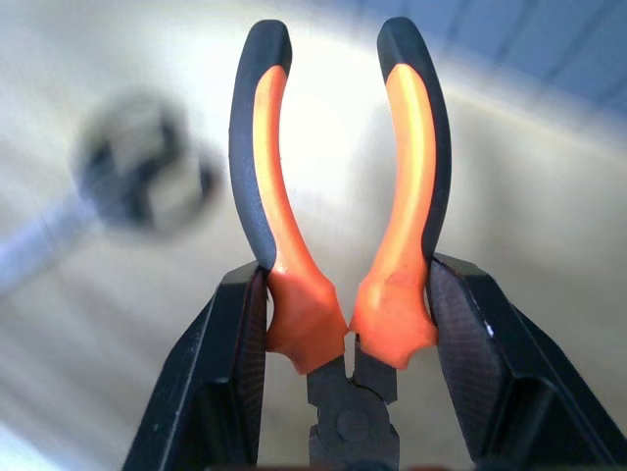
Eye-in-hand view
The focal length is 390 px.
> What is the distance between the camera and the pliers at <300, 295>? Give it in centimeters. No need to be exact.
Its depth is about 8 centimeters.
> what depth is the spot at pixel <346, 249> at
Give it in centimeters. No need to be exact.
About 18 centimeters.
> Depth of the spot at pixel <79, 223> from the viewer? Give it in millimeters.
The camera is 189 millimeters from the spot at pixel <79, 223>.
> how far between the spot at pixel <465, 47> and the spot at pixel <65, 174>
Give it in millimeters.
About 212 millimeters.
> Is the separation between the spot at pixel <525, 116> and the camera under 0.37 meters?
yes
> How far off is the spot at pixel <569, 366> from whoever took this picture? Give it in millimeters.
Depth: 64 millimeters.
